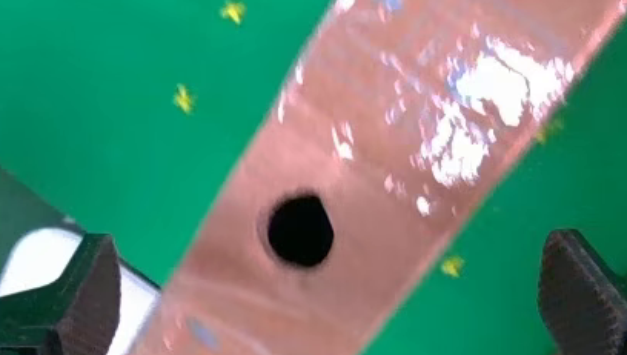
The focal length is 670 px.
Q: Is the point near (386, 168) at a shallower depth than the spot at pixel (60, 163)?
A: Yep.
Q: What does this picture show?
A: It shows a close view of a shiny, copper-coloured strip with a dark round hole in it, lying across a green surface with small yellow marks.
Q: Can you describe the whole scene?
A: A glossy pinkish-brown strip runs diagonally across a green surface dotted with small yellow star-like marks, and there is a dark hole in the strip. A white object with a rounded corner is partly visible at the lower left. Dark gripper fingertips poke in at the left and right edges.
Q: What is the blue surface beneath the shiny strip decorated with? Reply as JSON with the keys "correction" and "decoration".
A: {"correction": "The surface is green, not blue.", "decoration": "small yellow star-like marks"}
